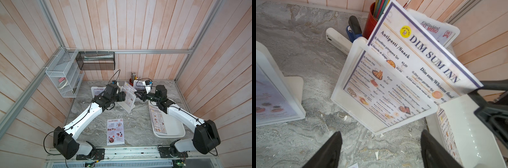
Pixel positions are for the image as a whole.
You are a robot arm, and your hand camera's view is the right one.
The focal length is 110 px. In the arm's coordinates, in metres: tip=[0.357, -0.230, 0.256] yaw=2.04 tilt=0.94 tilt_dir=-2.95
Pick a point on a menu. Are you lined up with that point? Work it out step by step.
Menu: pixel (413, 62)
Where the gripper would land if it went straight down: (349, 128)
Offset right in the image ≈ 0.047 m
Offset up in the image ≈ 0.081 m
Image right, in the arm's axes = (cos(yaw), sin(yaw)) = (cos(2.04), sin(2.04)) = (-0.452, 0.892)
Image up, in the arm's axes = (-sin(yaw), cos(yaw)) = (-0.892, -0.452)
Move = offset right × image right + offset up × image up = 0.047 × (-0.452, 0.892) + 0.081 × (-0.892, -0.452) = (-0.093, 0.005) m
Goal = tip + move = (0.357, -0.230) + (-0.093, 0.005) = (0.264, -0.225) m
Length of the move = √((-0.093)² + 0.005²) = 0.093 m
Lined up (within 0.02 m)? 0.093 ≥ 0.02, so no
